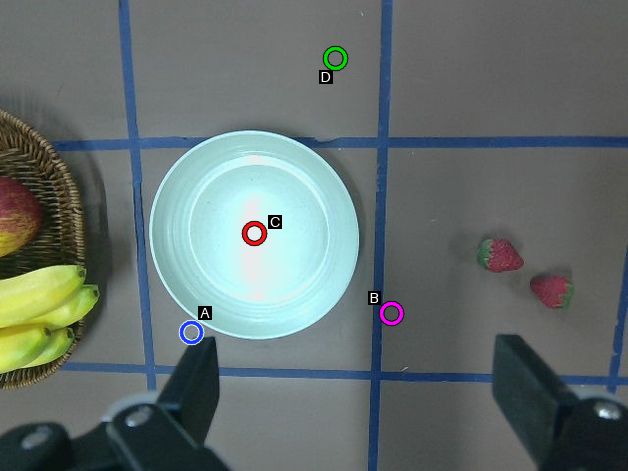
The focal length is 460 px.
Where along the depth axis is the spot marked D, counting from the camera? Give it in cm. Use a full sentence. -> The depth of the spot marked D is 41.3 cm.
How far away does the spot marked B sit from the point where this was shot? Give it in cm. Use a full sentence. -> The z-distance from the camera to the spot marked B is 45.6 cm.
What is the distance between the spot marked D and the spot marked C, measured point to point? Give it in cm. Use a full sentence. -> distance from the spot marked D to the spot marked C is roughly 17.7 cm
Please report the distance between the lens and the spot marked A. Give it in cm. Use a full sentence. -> The camera sees the spot marked A at a depth of 47.2 cm.
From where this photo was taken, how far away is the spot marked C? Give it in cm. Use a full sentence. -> The z-distance from the camera to the spot marked C is 44.2 cm.
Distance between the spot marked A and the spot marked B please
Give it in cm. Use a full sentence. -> The spot marked A and the spot marked B sit about 20.4 cm from each other.
